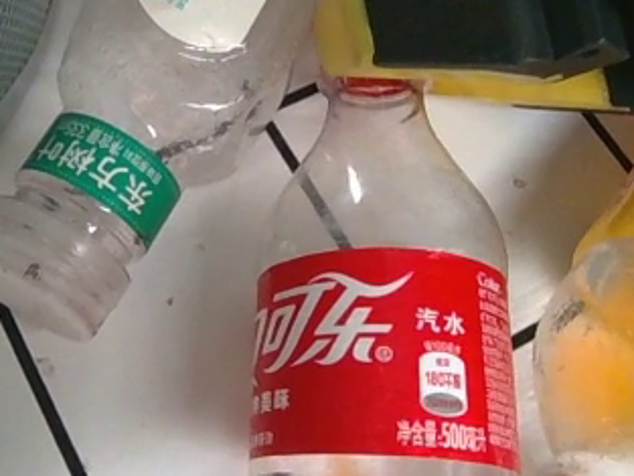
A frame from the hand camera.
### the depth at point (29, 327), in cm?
21.8 centimeters

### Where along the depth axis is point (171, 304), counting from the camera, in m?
0.230 meters

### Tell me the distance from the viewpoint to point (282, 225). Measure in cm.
20.4 centimeters

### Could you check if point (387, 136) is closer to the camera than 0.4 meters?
yes

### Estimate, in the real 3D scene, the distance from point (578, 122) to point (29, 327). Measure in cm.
19.1 centimeters

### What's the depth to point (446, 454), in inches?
6.7 inches

